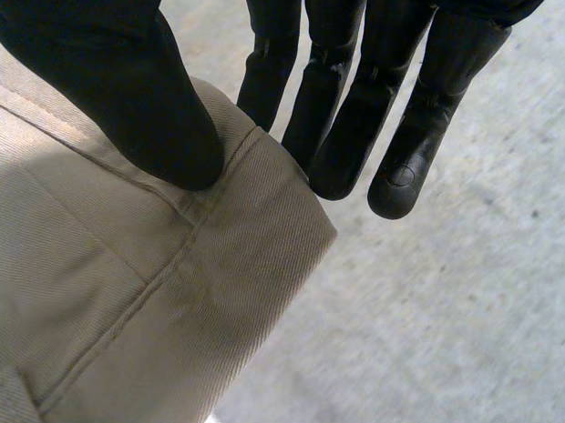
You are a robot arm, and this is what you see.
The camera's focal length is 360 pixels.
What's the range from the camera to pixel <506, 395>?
507 mm
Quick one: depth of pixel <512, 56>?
549 mm
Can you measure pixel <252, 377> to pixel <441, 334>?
309 mm
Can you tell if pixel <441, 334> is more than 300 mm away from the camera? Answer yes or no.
yes
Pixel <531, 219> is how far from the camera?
520 mm
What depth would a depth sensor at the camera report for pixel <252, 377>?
600 mm
